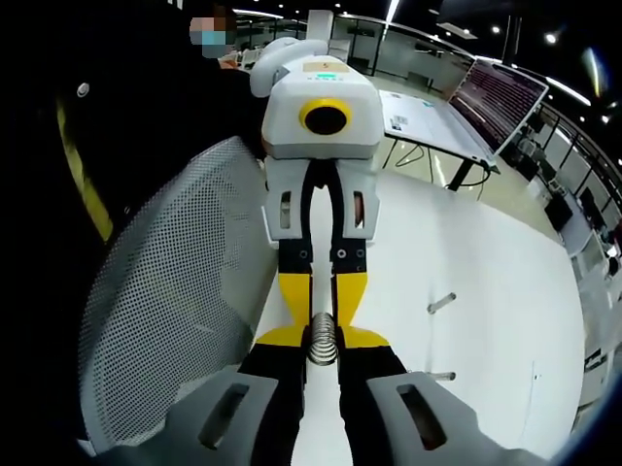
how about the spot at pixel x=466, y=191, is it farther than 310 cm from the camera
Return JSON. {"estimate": false}
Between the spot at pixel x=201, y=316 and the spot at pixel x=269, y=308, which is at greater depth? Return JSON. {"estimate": "spot at pixel x=269, y=308"}
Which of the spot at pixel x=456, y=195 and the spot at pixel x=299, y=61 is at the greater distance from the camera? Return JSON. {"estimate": "spot at pixel x=456, y=195"}
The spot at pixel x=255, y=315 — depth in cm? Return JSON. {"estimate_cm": 27.5}
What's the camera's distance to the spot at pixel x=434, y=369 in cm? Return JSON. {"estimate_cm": 21.6}
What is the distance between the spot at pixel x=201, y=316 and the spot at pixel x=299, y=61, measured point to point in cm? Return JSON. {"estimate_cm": 26.3}
